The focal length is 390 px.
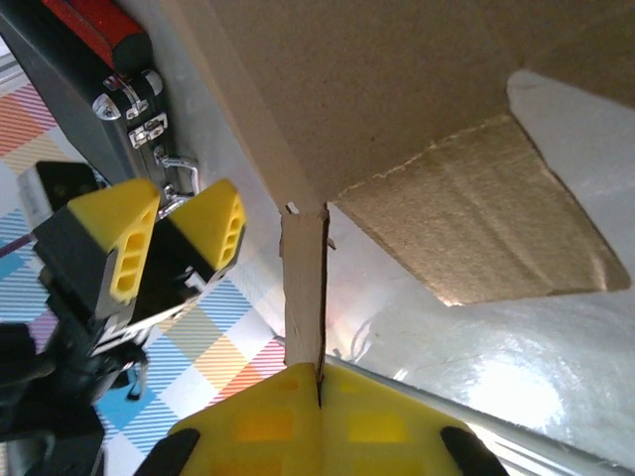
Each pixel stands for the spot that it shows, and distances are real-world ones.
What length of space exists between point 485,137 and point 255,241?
0.360 metres

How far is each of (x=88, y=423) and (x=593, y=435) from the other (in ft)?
1.116

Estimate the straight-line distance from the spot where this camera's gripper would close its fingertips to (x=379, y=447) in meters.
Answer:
0.035

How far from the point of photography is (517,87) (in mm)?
135

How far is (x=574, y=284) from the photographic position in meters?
0.173

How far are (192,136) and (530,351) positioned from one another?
34.5cm

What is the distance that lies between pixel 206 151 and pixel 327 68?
256 millimetres

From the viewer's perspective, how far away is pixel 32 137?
0.716 metres

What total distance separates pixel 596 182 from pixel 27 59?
48.2 cm

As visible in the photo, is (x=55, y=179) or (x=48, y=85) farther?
(x=48, y=85)

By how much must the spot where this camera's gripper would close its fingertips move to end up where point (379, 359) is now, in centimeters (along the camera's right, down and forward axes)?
(7.4, 10.2, 35.0)

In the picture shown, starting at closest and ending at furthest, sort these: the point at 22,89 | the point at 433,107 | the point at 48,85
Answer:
1. the point at 433,107
2. the point at 48,85
3. the point at 22,89

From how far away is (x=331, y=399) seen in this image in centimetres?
7.3

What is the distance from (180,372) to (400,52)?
2.601 ft

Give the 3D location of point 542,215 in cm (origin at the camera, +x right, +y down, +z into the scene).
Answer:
(9.5, -1.0, 16.0)

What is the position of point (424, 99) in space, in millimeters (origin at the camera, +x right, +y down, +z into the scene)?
(44, -55, 152)

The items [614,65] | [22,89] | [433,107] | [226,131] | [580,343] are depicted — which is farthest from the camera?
[22,89]

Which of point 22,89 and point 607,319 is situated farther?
point 22,89

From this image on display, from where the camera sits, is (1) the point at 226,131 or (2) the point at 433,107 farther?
(1) the point at 226,131

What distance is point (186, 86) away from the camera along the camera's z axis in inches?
12.88

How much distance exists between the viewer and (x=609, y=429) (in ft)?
0.739

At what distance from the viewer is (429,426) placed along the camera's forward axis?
63 mm

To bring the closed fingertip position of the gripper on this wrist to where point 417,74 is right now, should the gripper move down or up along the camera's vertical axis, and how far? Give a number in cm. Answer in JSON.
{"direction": "up", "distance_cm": 9.7}

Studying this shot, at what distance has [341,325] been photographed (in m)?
0.461

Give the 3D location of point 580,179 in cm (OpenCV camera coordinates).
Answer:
(9.7, -2.2, 14.0)

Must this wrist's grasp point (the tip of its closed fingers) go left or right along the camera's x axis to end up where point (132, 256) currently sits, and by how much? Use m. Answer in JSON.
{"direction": "left", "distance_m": 0.094}

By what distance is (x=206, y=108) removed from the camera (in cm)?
32.6
